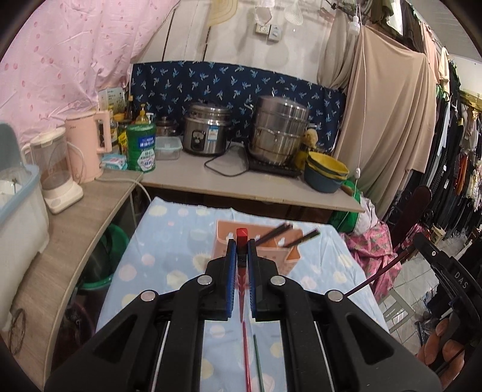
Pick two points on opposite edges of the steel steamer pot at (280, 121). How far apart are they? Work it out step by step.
Actual size ≈ 23.8 cm
Edges: (252, 124), (301, 138)
Size in the image = √((301 - 252)² + (138 - 124)²) = 51 px
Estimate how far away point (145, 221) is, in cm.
48.1
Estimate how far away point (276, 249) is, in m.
0.32
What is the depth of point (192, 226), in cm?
51.4
